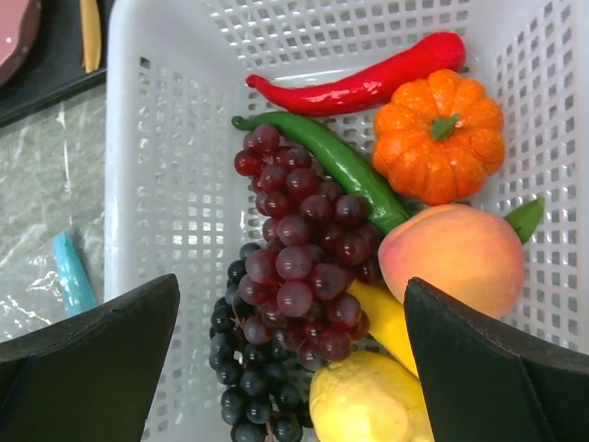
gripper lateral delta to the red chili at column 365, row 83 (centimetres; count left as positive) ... -4.6
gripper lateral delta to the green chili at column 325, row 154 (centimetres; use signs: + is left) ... -2.0
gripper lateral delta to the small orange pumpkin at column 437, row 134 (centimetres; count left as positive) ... -8.1
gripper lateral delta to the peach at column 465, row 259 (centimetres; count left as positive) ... -9.0
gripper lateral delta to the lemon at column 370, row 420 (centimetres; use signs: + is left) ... -4.3
